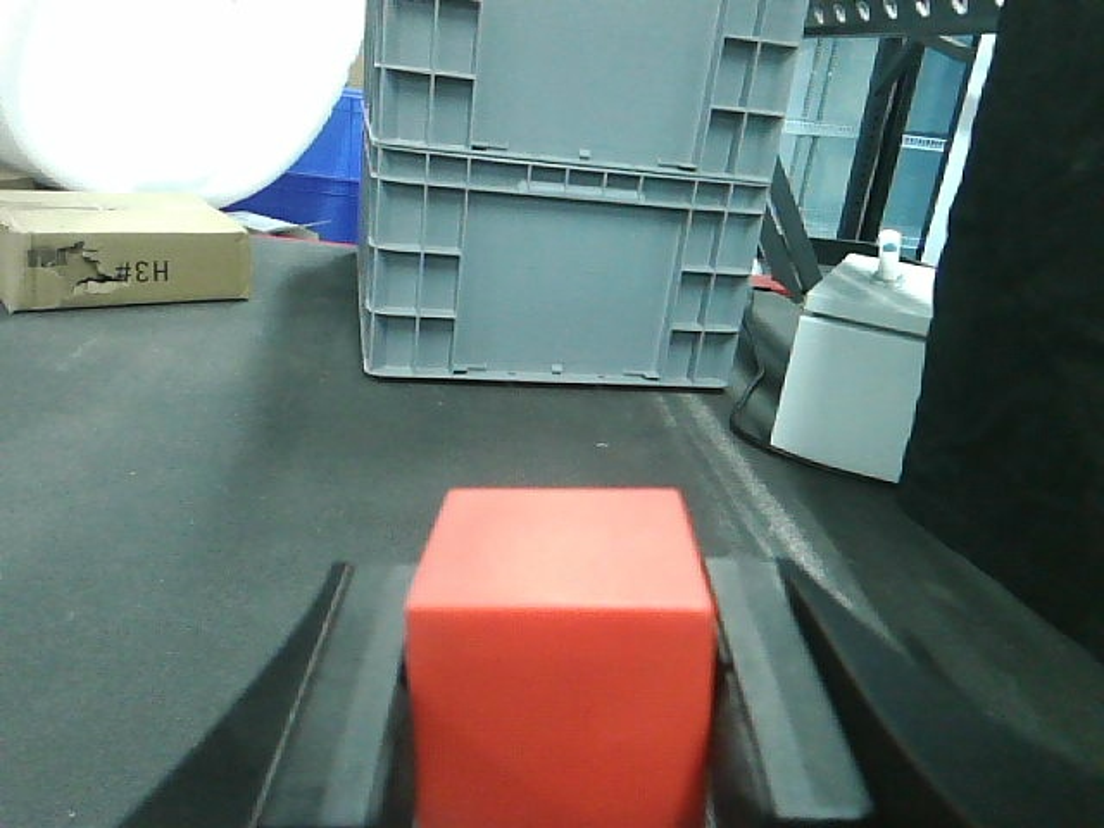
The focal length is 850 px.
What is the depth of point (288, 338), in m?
0.934
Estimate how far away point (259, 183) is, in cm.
135.3
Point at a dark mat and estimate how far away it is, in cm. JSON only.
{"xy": [206, 482], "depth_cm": 62.6}
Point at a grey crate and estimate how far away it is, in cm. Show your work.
Position in the image: (554, 257)
Edge pixels: (546, 380), (567, 165)
Span in pixels = sqrt((567 - 546)^2 + (380 - 165)^2) = 216 px
Actual span: about 21.7 cm
Depth = focal length * actual span / span in pixels = 850 * 21.7 / 216 = 85.4 cm
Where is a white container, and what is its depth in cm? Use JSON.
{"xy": [853, 370], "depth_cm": 73.4}
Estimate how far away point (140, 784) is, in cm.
37.1
